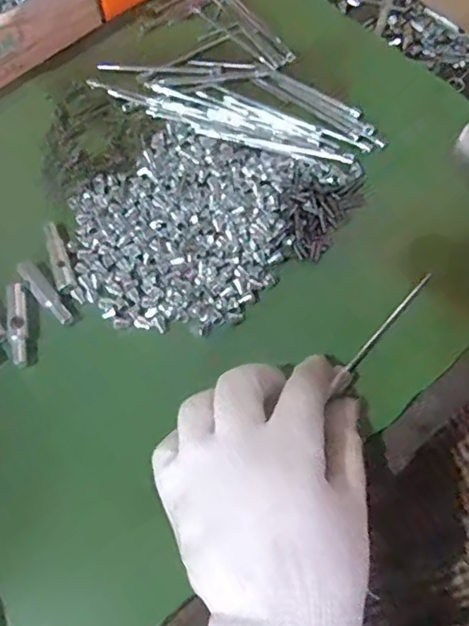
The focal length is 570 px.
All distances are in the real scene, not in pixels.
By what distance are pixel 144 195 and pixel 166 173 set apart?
22mm

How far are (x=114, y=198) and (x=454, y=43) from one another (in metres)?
0.27

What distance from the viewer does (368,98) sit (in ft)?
1.26

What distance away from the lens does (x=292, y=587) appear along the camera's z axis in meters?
0.23

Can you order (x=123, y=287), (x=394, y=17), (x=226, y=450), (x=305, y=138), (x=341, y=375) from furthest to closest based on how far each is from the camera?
(x=394, y=17), (x=305, y=138), (x=123, y=287), (x=341, y=375), (x=226, y=450)

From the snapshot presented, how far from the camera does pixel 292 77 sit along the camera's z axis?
39.8 centimetres

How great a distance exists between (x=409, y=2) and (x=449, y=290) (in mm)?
241

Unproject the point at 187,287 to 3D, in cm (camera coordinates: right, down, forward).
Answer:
(-2.8, -1.6, 33.9)

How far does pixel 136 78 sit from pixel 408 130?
19.6 centimetres

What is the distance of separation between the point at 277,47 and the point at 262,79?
32 millimetres

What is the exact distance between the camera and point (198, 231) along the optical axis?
1.157 ft

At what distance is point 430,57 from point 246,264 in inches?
8.59

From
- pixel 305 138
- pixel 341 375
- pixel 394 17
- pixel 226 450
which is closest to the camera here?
pixel 226 450

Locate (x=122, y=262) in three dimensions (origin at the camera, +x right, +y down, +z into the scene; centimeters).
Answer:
(-6.9, -3.2, 34.7)

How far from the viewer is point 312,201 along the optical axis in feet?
1.17

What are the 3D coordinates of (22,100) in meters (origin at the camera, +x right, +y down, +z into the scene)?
(-0.163, -0.163, 0.418)

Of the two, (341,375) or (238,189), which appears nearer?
(341,375)

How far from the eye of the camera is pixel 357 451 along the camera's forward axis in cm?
28.1

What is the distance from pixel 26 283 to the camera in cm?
34.0

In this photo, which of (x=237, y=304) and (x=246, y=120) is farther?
(x=246, y=120)

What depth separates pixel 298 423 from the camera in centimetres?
26.4

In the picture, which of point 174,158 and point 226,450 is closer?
point 226,450

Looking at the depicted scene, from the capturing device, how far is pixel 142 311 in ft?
1.10
